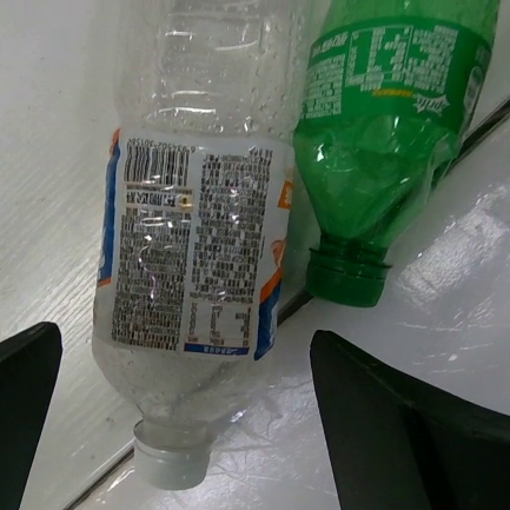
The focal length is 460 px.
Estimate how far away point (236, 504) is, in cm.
21.8
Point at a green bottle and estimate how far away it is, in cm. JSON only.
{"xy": [396, 65], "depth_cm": 14.5}
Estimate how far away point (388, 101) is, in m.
0.15
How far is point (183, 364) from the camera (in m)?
0.15
